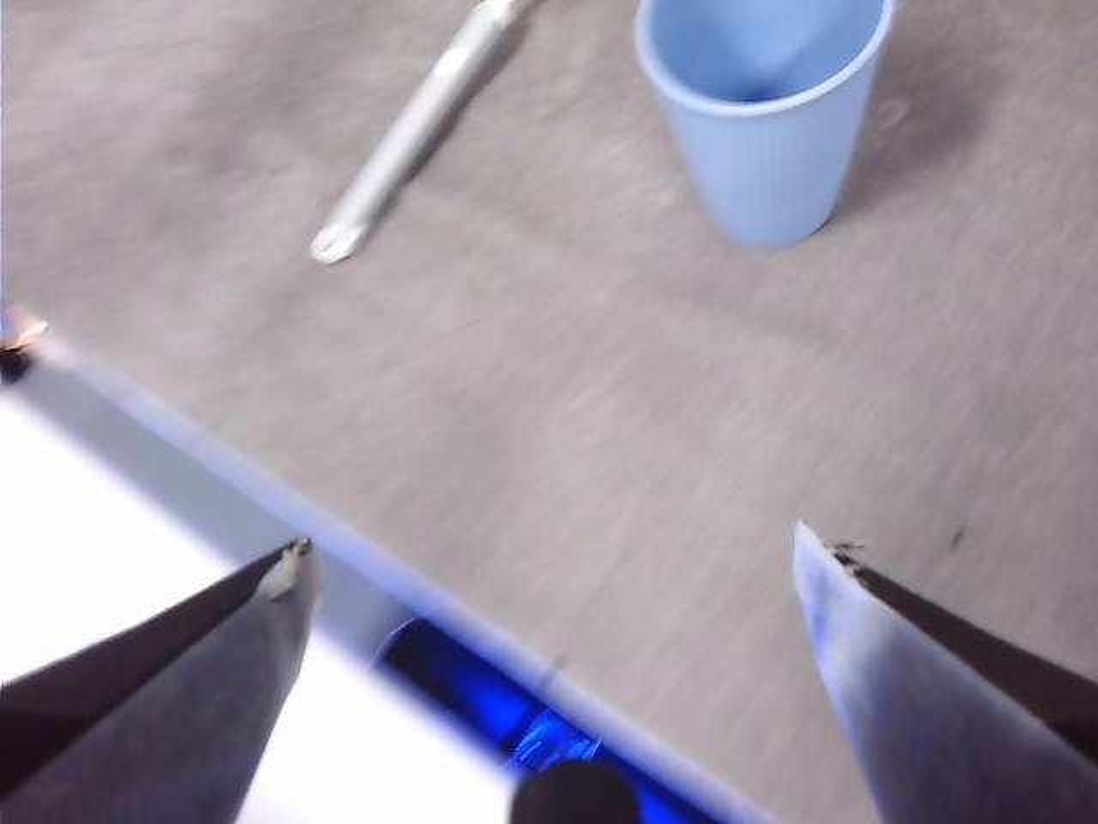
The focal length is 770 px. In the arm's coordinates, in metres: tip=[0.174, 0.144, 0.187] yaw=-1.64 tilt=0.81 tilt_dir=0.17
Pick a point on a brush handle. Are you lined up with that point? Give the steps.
Brush handle: pixel (412, 133)
Spot straight below the gripper: (673, 663)
Offset right in the picture ≈ -0.124 m
Offset up in the picture ≈ 0.268 m
Picture right, in the arm's axes = (cos(yaw), sin(yaw)) = (cos(-1.64), sin(-1.64)) = (-0.069, -0.998)
Picture up, in the arm's axes = (-sin(yaw), cos(yaw)) = (0.998, -0.069)
Move = offset right × picture right + offset up × picture up = -0.124 × (-0.069, -0.998) + 0.268 × (0.998, -0.069) = (0.276, 0.105) m
Goal = tip + move = (0.174, 0.144) + (0.276, 0.105) = (0.450, 0.249) m
Length of the move = √(0.276² + 0.105²) = 0.295 m
Lined up (within 0.02 m)? 0.295 ≥ 0.02, so no
